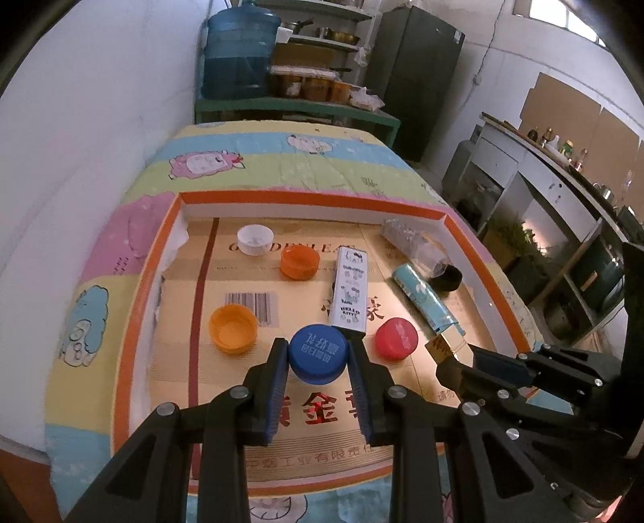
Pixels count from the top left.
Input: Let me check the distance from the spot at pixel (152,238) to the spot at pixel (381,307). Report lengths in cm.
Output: 21.8 cm
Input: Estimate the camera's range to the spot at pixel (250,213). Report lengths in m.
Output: 0.229 m
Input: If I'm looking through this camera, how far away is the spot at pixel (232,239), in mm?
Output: 211 mm
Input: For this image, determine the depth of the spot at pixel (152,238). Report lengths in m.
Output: 0.197 m
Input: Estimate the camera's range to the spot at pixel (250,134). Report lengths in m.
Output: 0.421 m
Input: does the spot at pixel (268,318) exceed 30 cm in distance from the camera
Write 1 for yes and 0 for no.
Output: 0
